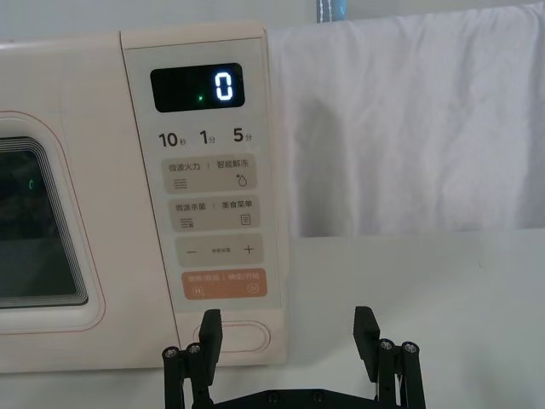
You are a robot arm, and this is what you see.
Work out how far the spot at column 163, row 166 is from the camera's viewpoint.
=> 8.2 inches.
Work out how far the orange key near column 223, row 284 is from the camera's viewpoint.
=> 9.3 inches.
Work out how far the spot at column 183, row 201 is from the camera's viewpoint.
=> 8.5 inches.
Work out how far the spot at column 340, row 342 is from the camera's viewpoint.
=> 11.7 inches.
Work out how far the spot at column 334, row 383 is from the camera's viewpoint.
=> 10.1 inches.
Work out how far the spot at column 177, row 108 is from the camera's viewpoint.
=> 7.8 inches.
